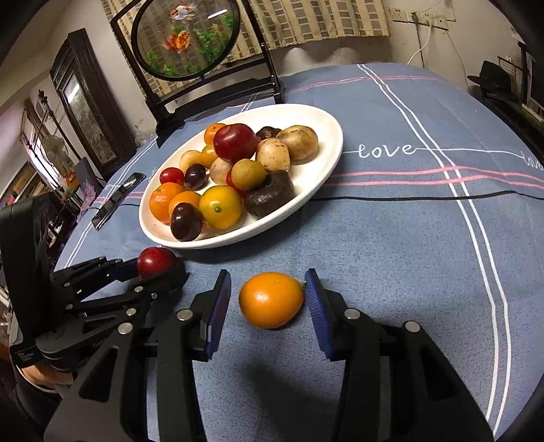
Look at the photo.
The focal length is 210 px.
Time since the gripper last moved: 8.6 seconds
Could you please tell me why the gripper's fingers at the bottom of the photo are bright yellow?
The gripper's fingers are actually black, not bright yellow.
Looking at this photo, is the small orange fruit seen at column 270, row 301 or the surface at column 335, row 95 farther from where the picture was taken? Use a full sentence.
From the camera's viewpoint, the farther of the small orange fruit seen at column 270, row 301 and the surface at column 335, row 95 is the surface at column 335, row 95.
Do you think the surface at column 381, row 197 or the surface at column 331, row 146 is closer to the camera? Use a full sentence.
Between the surface at column 331, row 146 and the surface at column 381, row 197, the nearer to the camera turns out to be the surface at column 381, row 197.
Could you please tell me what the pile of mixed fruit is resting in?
A white oval dish
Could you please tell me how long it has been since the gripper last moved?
It has been 8.6 seconds since the gripper last moved.
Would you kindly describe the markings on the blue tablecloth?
It has thin white and pink lines running across it, along with some white looping marks.
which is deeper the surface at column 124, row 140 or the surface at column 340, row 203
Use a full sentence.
Of the surface at column 124, row 140 and the surface at column 340, row 203, the more distant from the viewpoint is the surface at column 124, row 140.
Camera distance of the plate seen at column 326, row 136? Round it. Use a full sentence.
The camera sees the plate seen at column 326, row 136 at a depth of 21 cm.
